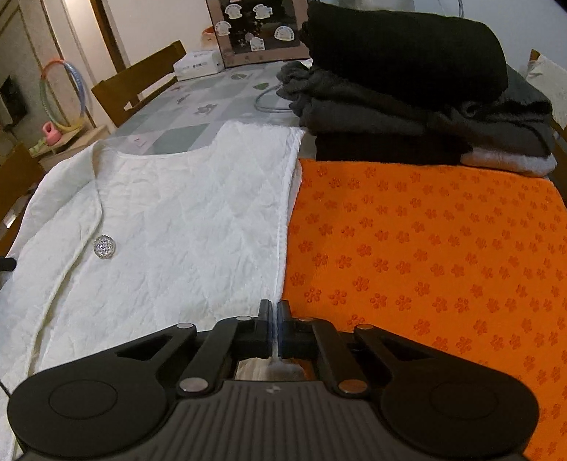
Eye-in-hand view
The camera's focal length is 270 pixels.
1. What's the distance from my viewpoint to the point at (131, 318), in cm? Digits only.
17.8
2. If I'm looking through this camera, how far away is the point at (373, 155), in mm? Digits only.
263
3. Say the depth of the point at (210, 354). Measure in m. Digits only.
0.069
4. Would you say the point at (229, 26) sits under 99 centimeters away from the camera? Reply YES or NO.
YES
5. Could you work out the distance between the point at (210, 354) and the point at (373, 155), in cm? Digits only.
25.1
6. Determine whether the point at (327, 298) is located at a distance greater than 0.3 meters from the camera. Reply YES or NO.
NO
